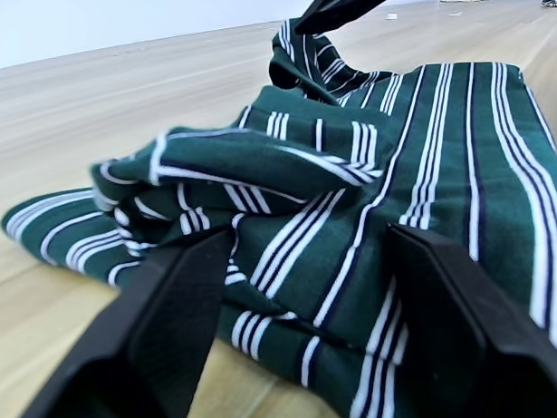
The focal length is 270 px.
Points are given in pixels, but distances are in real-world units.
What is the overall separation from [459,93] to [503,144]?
0.084m

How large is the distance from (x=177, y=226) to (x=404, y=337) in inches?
3.38

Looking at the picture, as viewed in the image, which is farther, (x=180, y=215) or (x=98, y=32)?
(x=98, y=32)

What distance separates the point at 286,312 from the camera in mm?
88

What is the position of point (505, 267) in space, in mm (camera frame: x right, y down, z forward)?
(74, 19, 86)

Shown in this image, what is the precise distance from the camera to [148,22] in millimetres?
606

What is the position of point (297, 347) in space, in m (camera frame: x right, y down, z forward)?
(0.006, 0.042, 0.081)

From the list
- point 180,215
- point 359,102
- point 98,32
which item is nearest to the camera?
point 180,215

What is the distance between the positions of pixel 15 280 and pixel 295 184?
0.128 metres

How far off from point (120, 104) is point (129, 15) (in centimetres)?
40.9

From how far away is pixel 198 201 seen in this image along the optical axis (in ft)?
0.341

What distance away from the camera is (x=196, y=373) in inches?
2.72

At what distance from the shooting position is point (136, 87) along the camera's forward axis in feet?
1.169

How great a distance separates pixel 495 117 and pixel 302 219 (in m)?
0.159

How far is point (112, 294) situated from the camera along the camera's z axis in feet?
0.361

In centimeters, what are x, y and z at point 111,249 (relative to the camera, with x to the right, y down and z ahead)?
(-6.9, 1.7, 11.6)

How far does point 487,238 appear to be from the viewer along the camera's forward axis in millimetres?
94

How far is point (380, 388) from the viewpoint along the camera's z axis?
0.073 meters

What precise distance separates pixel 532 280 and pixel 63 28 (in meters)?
0.732

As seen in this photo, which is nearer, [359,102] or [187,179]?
[187,179]

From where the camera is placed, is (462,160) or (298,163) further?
(462,160)

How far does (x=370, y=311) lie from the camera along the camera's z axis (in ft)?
0.270

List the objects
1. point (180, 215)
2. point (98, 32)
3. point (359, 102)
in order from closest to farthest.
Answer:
point (180, 215) < point (359, 102) < point (98, 32)
